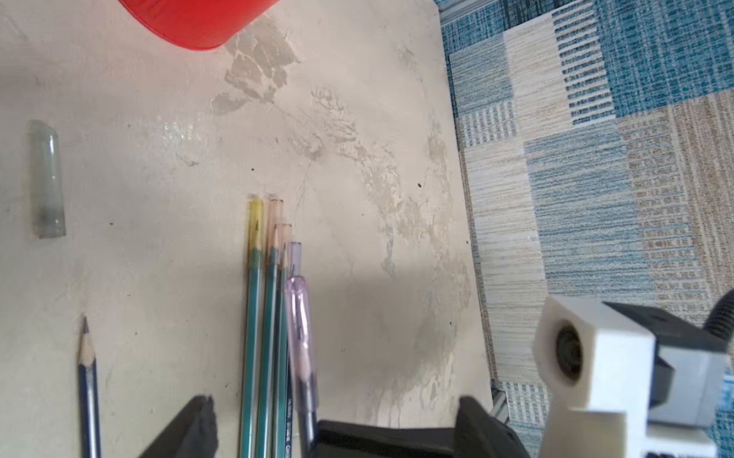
What's the depth to the spot at (574, 137) in inches? Just the number.
25.9

Is the spot at (56, 324) nearer than 4.6 inches to the camera or not?
Nope.

how far the spot at (482, 32) from the spot at (56, 324)
Give it in inches. Just the number.
31.5

